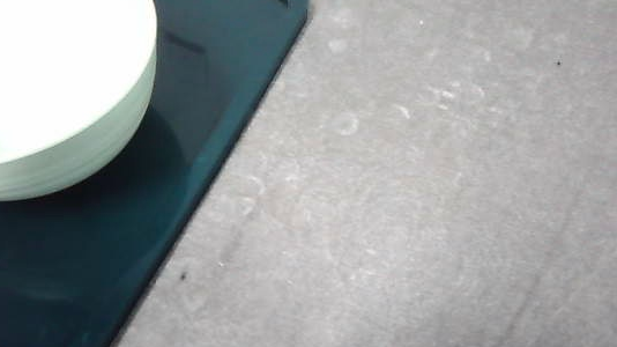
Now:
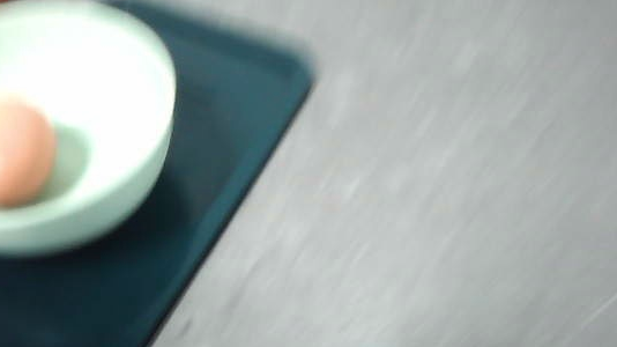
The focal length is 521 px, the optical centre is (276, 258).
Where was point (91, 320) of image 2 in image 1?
[82, 272]
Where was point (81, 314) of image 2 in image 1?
[70, 265]
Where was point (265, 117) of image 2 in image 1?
[258, 52]
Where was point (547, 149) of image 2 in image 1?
[561, 78]
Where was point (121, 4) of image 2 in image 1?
out of view
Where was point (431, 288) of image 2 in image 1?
[441, 228]
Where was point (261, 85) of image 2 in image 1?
[253, 18]
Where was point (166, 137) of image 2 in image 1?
[151, 68]
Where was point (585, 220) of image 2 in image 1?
[602, 151]
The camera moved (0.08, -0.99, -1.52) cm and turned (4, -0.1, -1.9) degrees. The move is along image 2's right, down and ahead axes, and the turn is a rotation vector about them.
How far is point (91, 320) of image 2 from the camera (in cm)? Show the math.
In image 1: (82, 272)
Lens distortion: small
With the camera's turn undone = (82, 272) rotated by (-4, 0.1, 1.9) degrees = (81, 302)
Shift in y = 302 - 320 = -18 px
Pixels from centre = 302 - 258 = 44 px
Depth = (focal length × move down - pixels from centre × move ahead) / shift = (521 × (-0.99) - 44 × (-1.52)) / (-18) = (-515.79 - (-66.88)) / (-18) = -448.91 / (-18) = 24.9 cm
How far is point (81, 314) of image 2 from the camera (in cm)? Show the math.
In image 1: (70, 265)
Lens distortion: small
With the camera's turn undone = (70, 265) rotated by (-4, 0.1, 1.9) degrees = (70, 295)
Shift in y = 295 - 314 = -19 px
Pixels from centre = 295 - 258 = 37 px
Depth = (focal length × move down - pixels from centre × move ahead) / shift = (521 × (-0.99) - 37 × (-1.52)) / (-19) = (-515.79 - (-56.24)) / (-19) = -459.55 / (-19) = 24.2 cm
